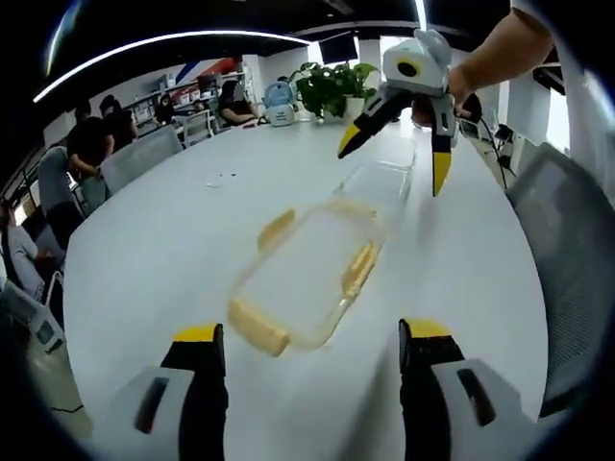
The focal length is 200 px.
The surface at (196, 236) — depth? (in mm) ~266 millimeters
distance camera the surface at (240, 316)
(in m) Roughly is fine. ~0.16 meters
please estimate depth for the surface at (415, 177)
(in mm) ~349 millimeters
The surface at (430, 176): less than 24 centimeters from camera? nope
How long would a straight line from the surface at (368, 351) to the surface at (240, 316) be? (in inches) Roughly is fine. ~4 inches
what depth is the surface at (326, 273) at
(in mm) ~202 millimeters
